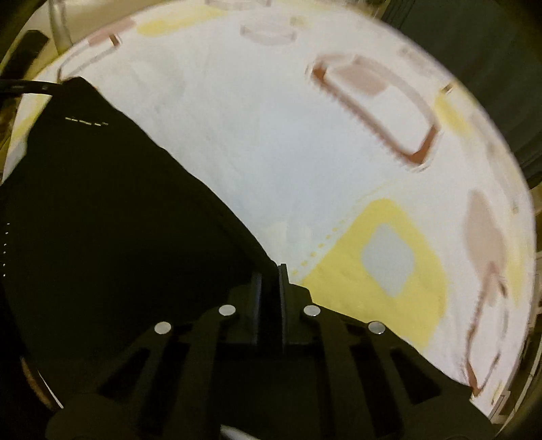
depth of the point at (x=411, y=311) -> about 174 mm
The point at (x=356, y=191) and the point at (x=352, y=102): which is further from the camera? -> the point at (x=352, y=102)
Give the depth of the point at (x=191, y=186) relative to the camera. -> about 181 mm
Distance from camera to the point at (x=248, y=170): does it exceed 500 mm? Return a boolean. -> false
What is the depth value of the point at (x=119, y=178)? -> about 172 mm
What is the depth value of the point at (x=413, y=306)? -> about 176 mm
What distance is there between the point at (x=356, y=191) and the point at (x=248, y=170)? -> about 116 mm
